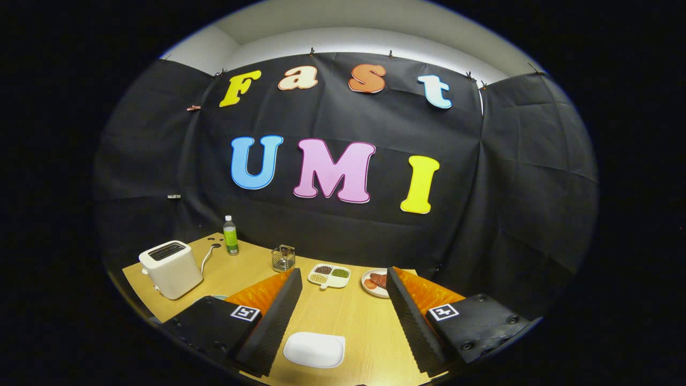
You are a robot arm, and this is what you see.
**Question:** Camera-to-spot at (403, 182) range?
a. 77.1 centimetres
b. 50.2 centimetres
**Answer:** a

**Question:** From where this photo was taken, how far away is the divided tray located at (329, 275)?
a. 32.0 centimetres
b. 63.3 centimetres
**Answer:** b

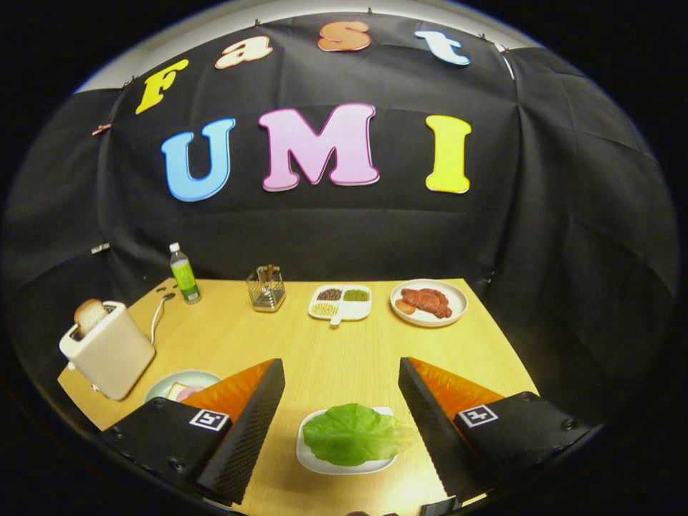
**Question:** Camera-to-pale plate located at (180, 379) range?
a. 53.7 centimetres
b. 30.0 centimetres
**Answer:** b

**Question:** From where this photo was taken, how far away is the wooden table located at (338, 352)?
a. 43.5 centimetres
b. 68.5 centimetres
**Answer:** a

